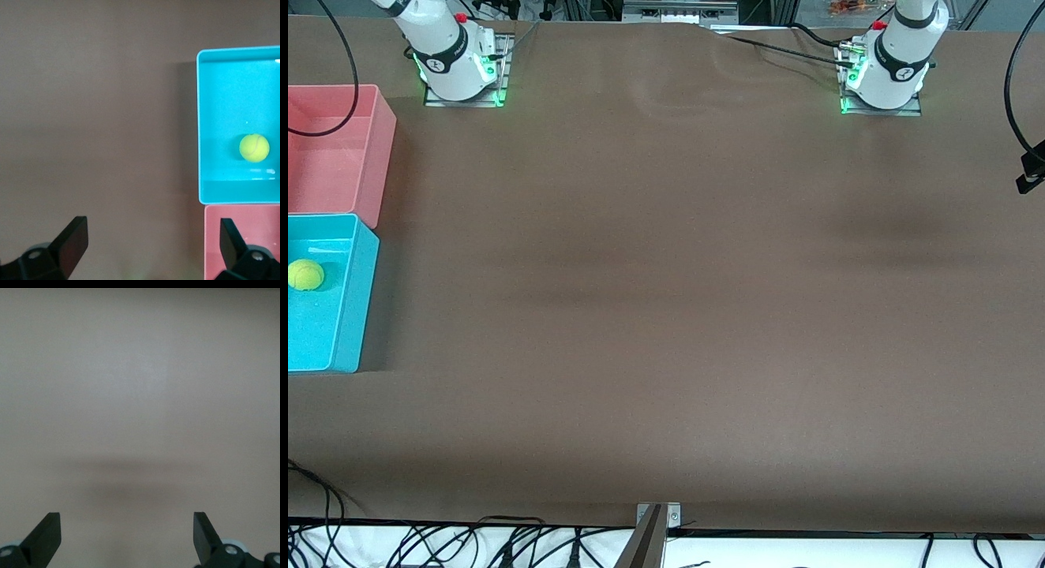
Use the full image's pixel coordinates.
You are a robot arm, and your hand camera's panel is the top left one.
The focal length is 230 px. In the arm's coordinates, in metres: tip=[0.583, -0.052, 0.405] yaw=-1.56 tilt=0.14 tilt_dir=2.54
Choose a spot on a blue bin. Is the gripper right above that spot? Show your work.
Blue bin: pixel (207, 117)
Where the gripper would land: (177, 128)
Error right in the picture ≈ 0.073 m
Error up in the picture ≈ 0.026 m
Picture right, in the arm's axes = (cos(yaw), sin(yaw)) = (cos(-1.56), sin(-1.56)) = (0.011, -1.000)
Picture up, in the arm's axes = (-sin(yaw), cos(yaw)) = (1.000, 0.011)
Move = error right * picture right + error up * picture up = 0.073 * (0.011, -1.000) + 0.026 * (1.000, 0.011) = (0.027, -0.073) m
New position = tip + move = (0.583, -0.052) + (0.027, -0.073) = (0.610, -0.125) m
Distance to move = sqrt(0.027^2 + (-0.073)^2) = 0.078 m
Lined up (within 0.02 m)? 0.078 >= 0.02, so no
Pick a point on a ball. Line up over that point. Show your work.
Ball: pixel (254, 146)
Where the gripper would land: (177, 128)
Error right in the picture ≈ 0.175 m
Error up in the picture ≈ -0.033 m
Picture right, in the arm's axes = (cos(yaw), sin(yaw)) = (cos(-1.56), sin(-1.56)) = (0.011, -1.000)
Picture up, in the arm's axes = (-sin(yaw), cos(yaw)) = (1.000, 0.011)
Move = error right * picture right + error up * picture up = 0.175 * (0.011, -1.000) + (-0.033) * (1.000, 0.011) = (-0.031, -0.175) m
New position = tip + move = (0.583, -0.052) + (-0.031, -0.175) = (0.552, -0.227) m
Distance to move = sqrt((-0.031)^2 + (-0.175)^2) = 0.178 m
Lined up before the move (within 0.02 m)? 0.178 >= 0.02, so no
